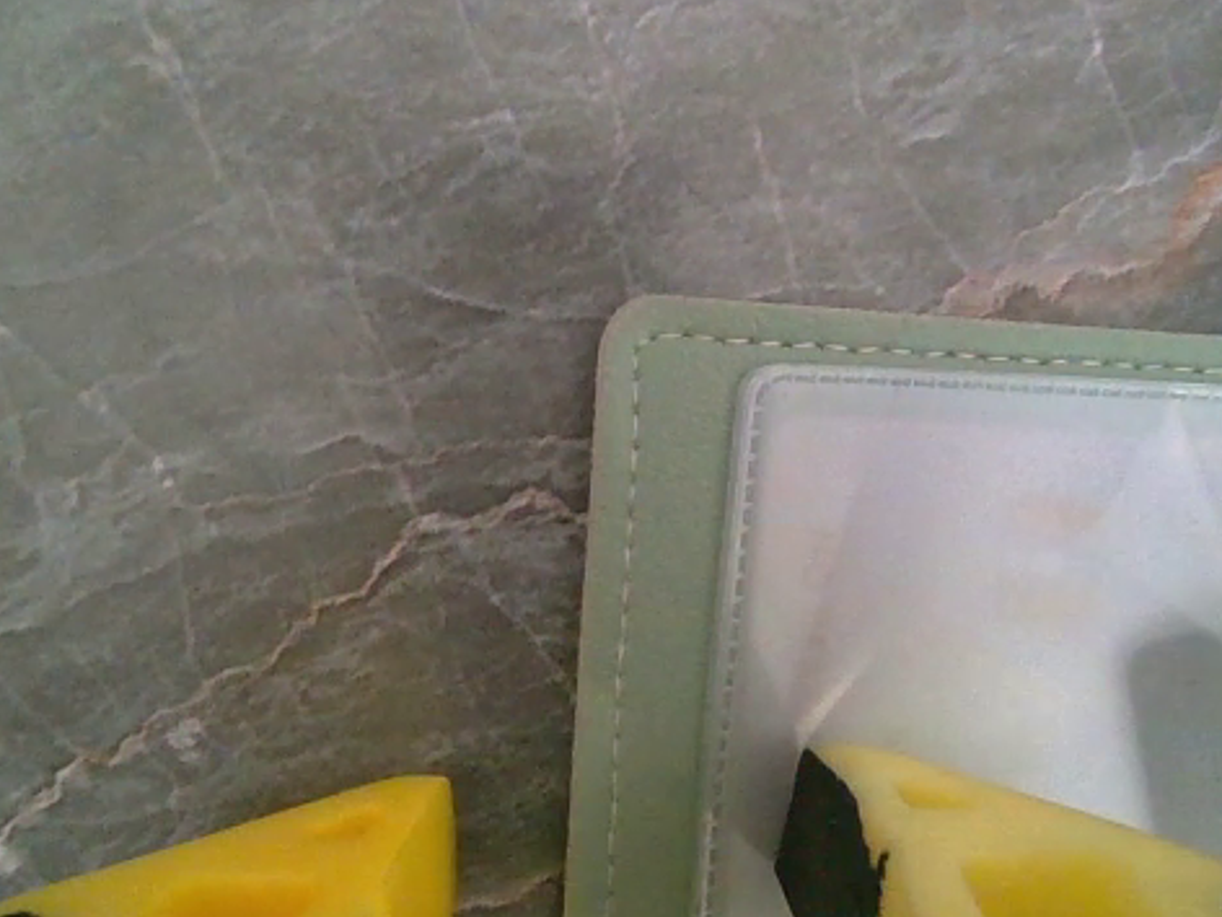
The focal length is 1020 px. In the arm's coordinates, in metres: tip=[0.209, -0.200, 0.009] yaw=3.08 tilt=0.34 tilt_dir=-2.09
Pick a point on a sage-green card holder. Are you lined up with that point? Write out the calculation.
Sage-green card holder: pixel (651, 578)
Spot straight below the gripper: (625, 785)
Error right in the image ~ 0.003 m
Error up in the image ~ 0.020 m
Image right, in the arm's axes = (cos(yaw), sin(yaw)) = (cos(3.08), sin(3.08)) = (-0.998, 0.062)
Image up, in the arm's axes = (-sin(yaw), cos(yaw)) = (-0.062, -0.998)
Move = error right * image right + error up * image up = 0.003 * (-0.998, 0.062) + 0.020 * (-0.062, -0.998) = (-0.004, -0.020) m
Target = tip + move = (0.209, -0.200) + (-0.004, -0.020) = (0.205, -0.220) m
Distance to move = sqrt((-0.004)**2 + (-0.020)**2) = 0.02040 m
Lined up (within 0.02 m)? 0.02040 >= 0.02, so no
